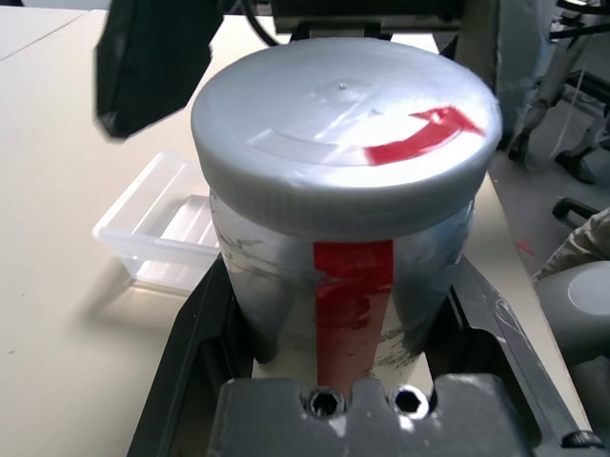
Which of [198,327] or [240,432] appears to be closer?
[240,432]

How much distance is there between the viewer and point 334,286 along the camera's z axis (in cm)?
6.6

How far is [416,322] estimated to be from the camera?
3.19 inches

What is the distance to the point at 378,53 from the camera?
0.079 metres

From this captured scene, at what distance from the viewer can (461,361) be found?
8.2cm

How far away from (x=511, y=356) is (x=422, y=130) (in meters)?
0.046

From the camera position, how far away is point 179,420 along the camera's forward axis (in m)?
0.065

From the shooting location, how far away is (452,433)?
2.23 inches

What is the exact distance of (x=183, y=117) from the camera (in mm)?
378

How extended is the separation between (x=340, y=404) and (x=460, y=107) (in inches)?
2.14

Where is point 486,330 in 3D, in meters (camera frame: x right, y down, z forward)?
(0.037, 0.021, 0.077)

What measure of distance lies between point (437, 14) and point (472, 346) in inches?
4.07

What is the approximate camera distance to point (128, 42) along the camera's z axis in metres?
0.090

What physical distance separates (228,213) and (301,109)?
2.2 cm

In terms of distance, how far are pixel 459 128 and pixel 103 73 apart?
0.085 metres

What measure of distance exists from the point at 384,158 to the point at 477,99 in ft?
0.079

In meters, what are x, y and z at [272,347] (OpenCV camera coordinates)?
(-0.008, 0.027, 0.087)

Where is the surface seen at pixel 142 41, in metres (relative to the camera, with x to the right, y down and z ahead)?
(-0.041, -0.047, 0.093)

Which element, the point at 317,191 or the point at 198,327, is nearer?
the point at 317,191

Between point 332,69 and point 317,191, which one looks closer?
point 317,191

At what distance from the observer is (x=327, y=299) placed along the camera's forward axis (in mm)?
68
